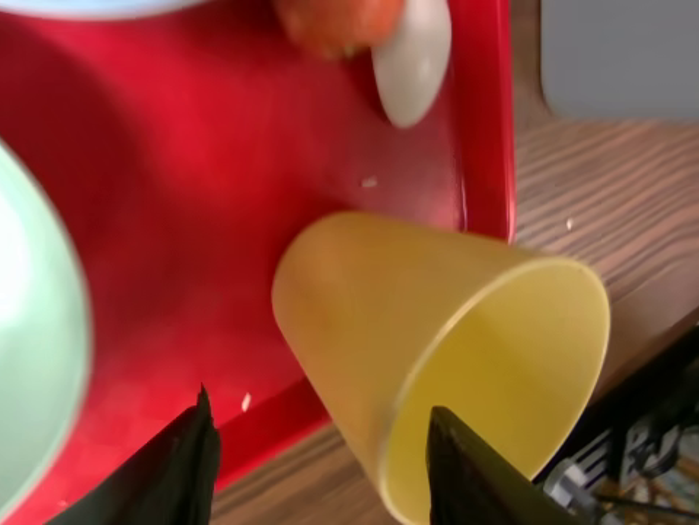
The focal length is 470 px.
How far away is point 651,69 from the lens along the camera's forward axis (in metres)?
0.18

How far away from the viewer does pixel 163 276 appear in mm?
147

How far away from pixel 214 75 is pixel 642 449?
379 mm

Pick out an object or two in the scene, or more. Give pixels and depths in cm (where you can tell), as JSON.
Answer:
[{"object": "white spoon", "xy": [411, 66], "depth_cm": 15.8}, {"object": "red tray", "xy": [220, 219], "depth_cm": 15.1}, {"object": "small yellow cup", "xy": [440, 363]}]

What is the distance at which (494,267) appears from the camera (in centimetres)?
10.4

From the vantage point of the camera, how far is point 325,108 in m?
0.16

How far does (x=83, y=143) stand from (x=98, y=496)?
0.10 metres

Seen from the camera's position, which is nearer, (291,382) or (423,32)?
(423,32)

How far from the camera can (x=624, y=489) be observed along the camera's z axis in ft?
1.18

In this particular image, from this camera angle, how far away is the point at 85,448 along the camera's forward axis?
0.15m

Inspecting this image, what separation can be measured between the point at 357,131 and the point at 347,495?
0.18m

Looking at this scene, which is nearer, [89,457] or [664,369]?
[89,457]

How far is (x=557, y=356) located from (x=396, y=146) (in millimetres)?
91

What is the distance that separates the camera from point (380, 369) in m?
0.10

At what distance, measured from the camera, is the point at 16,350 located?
120 millimetres

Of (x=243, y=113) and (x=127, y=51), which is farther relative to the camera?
(x=243, y=113)

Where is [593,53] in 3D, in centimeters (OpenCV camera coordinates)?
(9.5, -8.2, 18.9)

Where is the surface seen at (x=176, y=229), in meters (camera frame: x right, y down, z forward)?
(-0.054, -0.010, 0.144)
